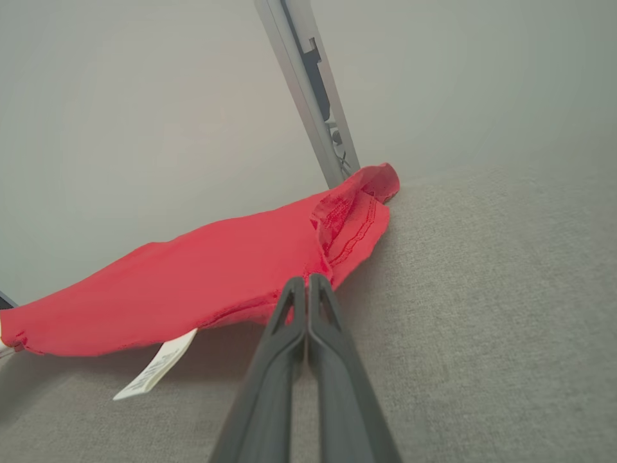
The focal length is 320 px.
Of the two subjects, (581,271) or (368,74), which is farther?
(368,74)

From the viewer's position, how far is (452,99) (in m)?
0.536

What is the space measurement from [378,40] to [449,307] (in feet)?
1.541

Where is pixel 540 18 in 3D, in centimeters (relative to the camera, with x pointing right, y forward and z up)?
(32.9, 46.6, 30.2)

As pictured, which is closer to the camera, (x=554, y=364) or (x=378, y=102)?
(x=554, y=364)

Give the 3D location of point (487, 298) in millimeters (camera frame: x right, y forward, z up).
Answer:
(97, 171, -36)

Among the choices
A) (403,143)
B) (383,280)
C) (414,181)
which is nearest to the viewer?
(383,280)

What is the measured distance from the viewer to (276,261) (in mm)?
218

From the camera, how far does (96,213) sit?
704 mm

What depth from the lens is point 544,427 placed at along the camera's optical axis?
114 mm

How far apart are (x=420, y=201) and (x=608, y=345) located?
0.174m

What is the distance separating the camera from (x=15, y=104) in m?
0.592

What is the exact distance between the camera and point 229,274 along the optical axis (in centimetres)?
22.3

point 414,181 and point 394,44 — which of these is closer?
point 414,181

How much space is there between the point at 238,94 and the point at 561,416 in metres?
0.585

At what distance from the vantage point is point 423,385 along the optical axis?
143mm

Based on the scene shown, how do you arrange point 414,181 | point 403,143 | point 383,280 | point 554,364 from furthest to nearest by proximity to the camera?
point 403,143 > point 414,181 > point 383,280 > point 554,364

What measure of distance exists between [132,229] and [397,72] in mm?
631

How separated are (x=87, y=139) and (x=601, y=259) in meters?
0.767

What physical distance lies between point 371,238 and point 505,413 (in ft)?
0.416

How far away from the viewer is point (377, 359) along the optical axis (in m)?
0.163

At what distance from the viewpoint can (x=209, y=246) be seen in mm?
259

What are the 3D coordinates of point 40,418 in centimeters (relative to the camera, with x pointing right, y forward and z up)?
(-20.7, 22.3, -14.4)
